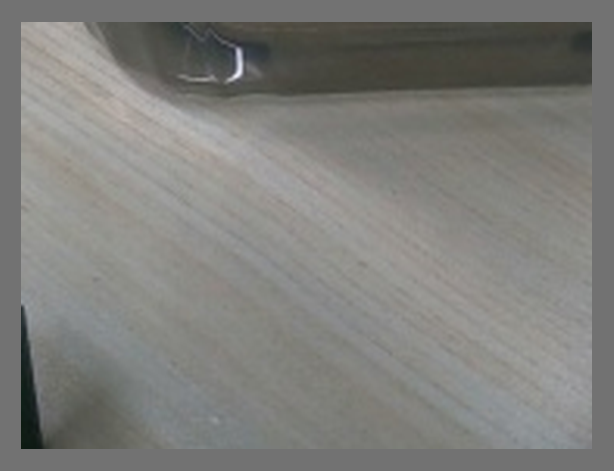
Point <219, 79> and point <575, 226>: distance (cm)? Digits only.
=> 6.9
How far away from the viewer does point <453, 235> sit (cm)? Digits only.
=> 11.5
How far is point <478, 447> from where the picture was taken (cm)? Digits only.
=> 9.7
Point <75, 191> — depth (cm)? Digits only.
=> 11.9
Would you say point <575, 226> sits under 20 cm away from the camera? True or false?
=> True.
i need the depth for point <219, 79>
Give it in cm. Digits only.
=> 12.9
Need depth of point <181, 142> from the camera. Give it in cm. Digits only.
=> 12.4
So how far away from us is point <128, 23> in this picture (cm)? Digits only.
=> 13.0
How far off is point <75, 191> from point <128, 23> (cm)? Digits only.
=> 3.5
